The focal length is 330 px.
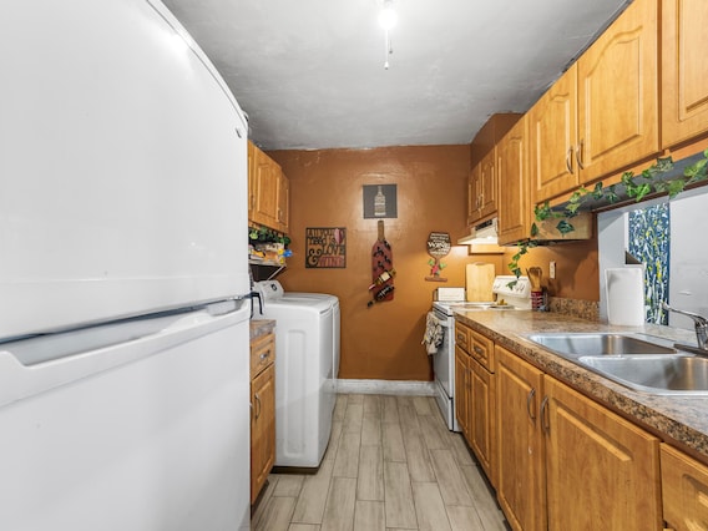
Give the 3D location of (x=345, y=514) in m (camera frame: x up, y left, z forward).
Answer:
(-1.24, 0.04, 1.67)

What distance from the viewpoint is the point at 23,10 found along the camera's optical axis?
1.22ft

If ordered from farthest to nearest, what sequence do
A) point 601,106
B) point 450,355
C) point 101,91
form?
point 450,355
point 601,106
point 101,91

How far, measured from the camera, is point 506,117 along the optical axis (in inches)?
106

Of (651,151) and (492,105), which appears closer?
(651,151)

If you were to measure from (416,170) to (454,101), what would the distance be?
2.93 ft

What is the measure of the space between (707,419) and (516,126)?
74.5 inches

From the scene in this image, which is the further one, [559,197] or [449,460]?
[449,460]

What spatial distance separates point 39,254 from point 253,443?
1.46m

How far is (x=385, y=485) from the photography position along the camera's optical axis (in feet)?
6.19

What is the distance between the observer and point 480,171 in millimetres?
2845

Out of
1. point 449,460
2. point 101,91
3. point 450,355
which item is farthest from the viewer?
point 450,355

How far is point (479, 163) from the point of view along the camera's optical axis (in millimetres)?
2902

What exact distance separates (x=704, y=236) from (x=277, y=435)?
2.35 meters

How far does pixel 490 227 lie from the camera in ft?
8.38

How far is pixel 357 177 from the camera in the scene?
3.41 meters

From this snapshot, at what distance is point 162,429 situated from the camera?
59cm

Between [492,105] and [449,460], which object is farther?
[492,105]

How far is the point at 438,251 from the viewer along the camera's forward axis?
10.9ft

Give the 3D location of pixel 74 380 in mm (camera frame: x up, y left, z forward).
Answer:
(-142, 345, 405)

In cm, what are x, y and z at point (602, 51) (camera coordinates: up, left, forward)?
(85, -99, 135)

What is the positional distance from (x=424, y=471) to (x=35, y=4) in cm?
238

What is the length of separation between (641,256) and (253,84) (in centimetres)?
257
